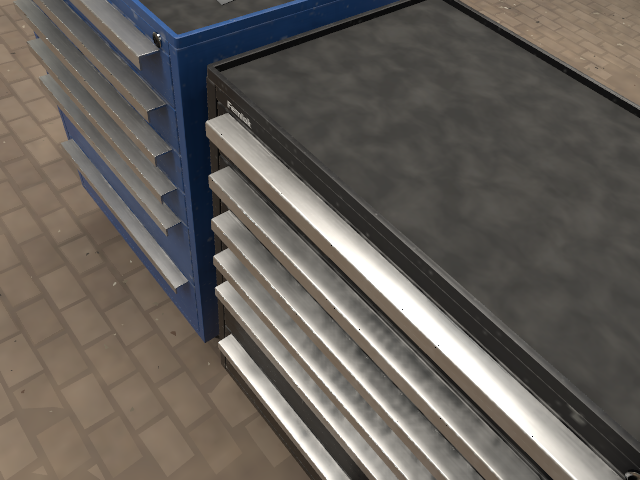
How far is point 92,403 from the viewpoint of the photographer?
4.406 feet

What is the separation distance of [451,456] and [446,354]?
19.9 centimetres

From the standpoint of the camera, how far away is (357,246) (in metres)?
0.566

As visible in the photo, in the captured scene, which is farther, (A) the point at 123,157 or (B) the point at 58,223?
(B) the point at 58,223

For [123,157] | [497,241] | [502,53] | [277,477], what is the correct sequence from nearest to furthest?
[497,241], [502,53], [123,157], [277,477]

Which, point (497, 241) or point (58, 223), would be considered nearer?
point (497, 241)

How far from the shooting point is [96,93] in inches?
38.04

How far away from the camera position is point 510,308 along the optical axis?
0.499m

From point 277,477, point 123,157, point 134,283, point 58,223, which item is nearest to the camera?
point 123,157

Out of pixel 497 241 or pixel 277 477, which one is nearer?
pixel 497 241

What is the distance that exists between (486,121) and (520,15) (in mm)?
2739

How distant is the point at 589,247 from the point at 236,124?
436 millimetres

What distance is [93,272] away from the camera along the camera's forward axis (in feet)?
5.215

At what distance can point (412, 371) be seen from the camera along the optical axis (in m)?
0.584

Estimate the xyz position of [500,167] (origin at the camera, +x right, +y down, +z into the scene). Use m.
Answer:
(0.215, -0.086, 0.629)

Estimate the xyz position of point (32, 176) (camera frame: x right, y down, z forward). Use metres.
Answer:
(-0.979, -0.216, 1.797)

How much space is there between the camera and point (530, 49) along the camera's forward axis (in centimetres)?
81.0

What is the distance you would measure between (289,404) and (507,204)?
64.1 centimetres

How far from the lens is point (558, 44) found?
284.3 centimetres

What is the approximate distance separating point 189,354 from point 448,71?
41.43 inches

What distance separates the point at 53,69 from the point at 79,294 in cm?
66.9

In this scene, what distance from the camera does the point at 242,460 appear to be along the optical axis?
130.1 cm

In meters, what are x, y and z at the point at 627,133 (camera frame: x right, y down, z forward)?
(0.411, -0.142, 0.706)
